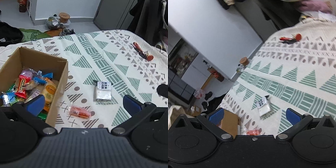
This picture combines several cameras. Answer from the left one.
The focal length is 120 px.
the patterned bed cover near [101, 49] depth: 538 millimetres.
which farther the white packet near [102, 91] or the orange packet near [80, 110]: The white packet.
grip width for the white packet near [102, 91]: 56 millimetres.
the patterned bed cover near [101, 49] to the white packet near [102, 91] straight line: 235 millimetres.
